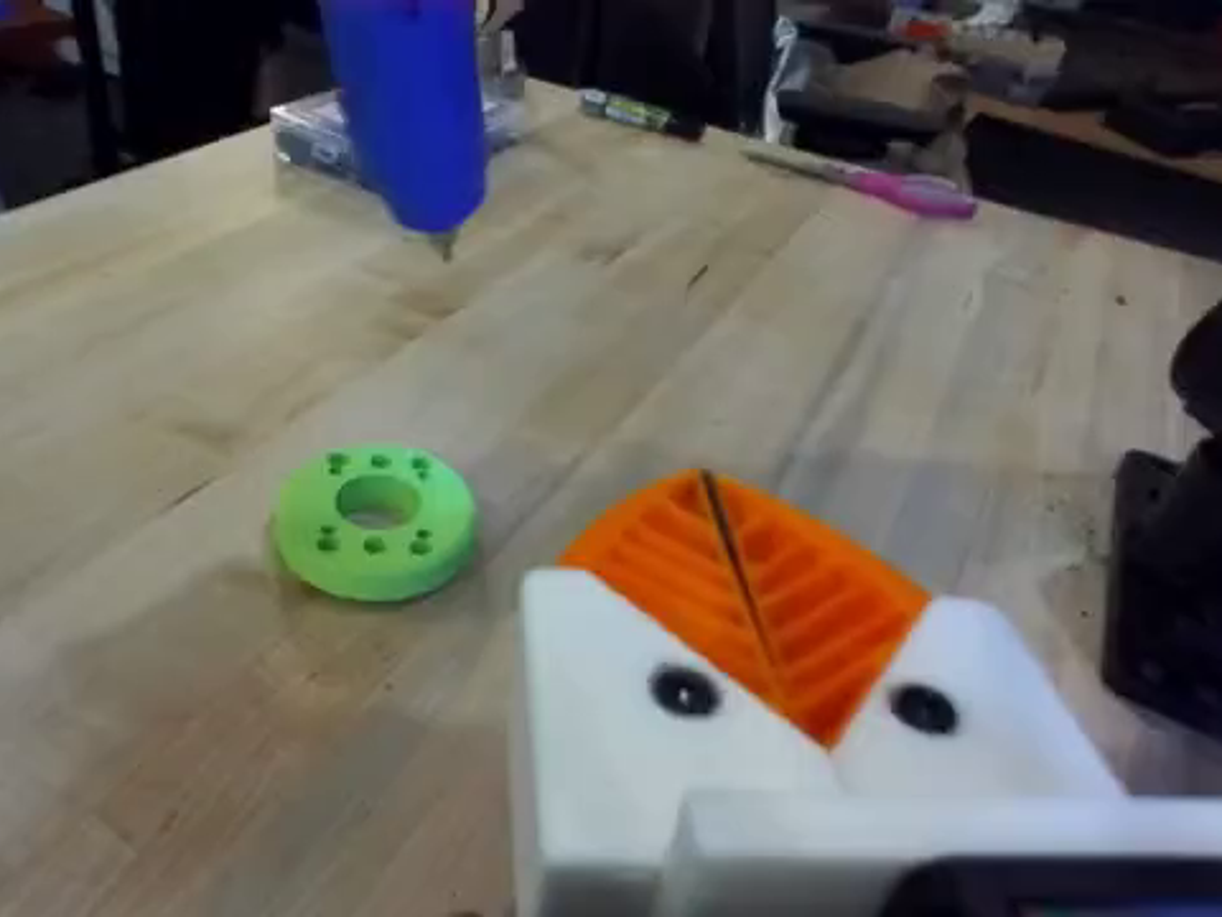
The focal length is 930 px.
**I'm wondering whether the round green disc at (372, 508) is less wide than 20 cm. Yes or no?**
Yes

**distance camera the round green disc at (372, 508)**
42.9 cm

